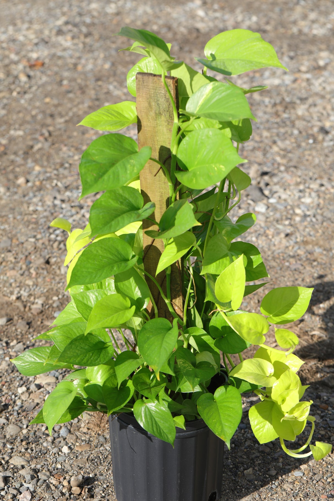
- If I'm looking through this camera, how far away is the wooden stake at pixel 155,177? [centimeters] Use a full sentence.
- The wooden stake at pixel 155,177 lies at roughly 166.5 centimeters from the camera.
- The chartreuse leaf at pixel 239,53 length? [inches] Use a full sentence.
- The estimate for the length of the chartreuse leaf at pixel 239,53 is 6.4 inches.
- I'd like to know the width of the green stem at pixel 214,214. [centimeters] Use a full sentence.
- The green stem at pixel 214,214 has a width of 0.7 centimeters.
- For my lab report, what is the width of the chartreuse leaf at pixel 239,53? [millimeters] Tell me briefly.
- The chartreuse leaf at pixel 239,53 measures 92 millimeters across.
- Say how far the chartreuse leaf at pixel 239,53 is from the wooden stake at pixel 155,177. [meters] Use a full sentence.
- A straight line from the chartreuse leaf at pixel 239,53 to the wooden stake at pixel 155,177 would be 0.323 meters long.
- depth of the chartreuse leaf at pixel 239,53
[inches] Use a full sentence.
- From where the picture was taken, the chartreuse leaf at pixel 239,53 is about 60.4 inches away.
